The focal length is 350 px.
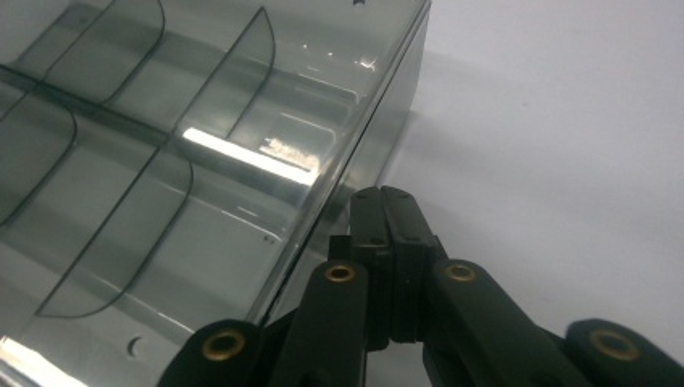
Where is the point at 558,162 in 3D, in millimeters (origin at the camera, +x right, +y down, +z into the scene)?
(77, -11, 123)

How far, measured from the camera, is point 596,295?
105 millimetres

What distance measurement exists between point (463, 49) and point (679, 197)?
0.092 metres

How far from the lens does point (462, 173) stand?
12.5cm

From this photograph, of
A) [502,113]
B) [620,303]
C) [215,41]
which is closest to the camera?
[620,303]

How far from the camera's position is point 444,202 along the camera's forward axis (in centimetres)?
12.1

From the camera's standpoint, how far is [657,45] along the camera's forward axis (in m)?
0.139

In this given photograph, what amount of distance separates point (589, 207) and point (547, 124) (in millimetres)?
33

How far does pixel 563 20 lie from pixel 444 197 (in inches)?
3.92

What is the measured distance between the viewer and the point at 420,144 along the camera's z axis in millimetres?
131

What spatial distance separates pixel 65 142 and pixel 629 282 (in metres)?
0.216

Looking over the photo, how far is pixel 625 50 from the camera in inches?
5.48

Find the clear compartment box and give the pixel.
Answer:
[184,162]

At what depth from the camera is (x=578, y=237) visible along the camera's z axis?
0.112m

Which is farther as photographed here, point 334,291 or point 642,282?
point 642,282

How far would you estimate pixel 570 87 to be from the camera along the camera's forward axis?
0.442ft

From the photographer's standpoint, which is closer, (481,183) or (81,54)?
(481,183)

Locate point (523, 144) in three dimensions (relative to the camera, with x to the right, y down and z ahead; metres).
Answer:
(0.066, -0.018, 0.127)
